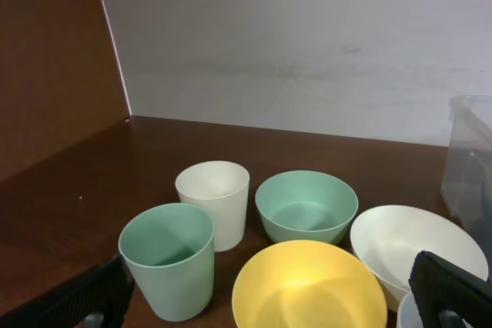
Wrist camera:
Looking at the image, how far left or right of the fingertips is the white bowl @ (395,230), in centimetres? Format: JSON Positive means right. -> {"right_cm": 14.1}
Checking alignment with the yellow bowl @ (304,287): does the arm go left or right? Format: JSON -> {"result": "right"}
Tell me the along-axis distance from the gripper's tips to the teal bowl @ (306,201). Give it in centimetres. Format: JSON -> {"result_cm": 27.5}
